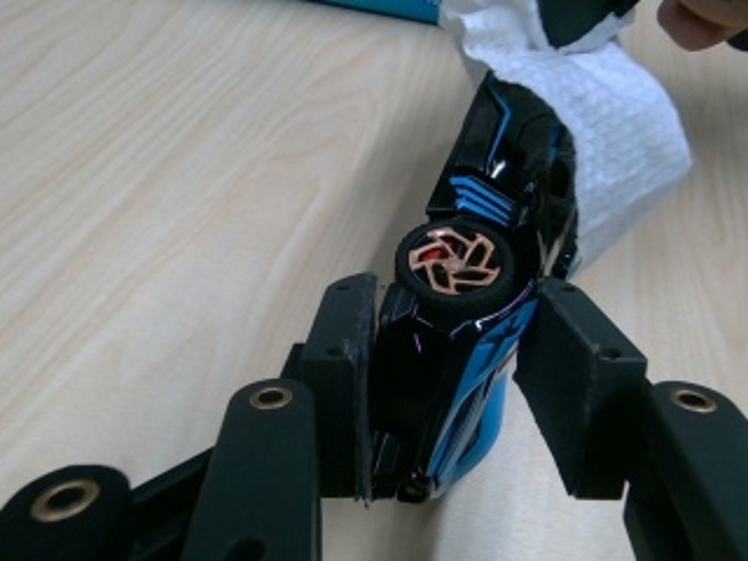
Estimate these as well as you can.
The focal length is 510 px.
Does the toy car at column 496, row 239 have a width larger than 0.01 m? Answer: yes
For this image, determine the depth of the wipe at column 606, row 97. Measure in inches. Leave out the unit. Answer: 5.1
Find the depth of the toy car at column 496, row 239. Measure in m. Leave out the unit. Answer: 0.090
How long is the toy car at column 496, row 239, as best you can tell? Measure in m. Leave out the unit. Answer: 0.083
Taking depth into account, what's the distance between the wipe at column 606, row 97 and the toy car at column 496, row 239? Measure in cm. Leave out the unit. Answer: 6.5
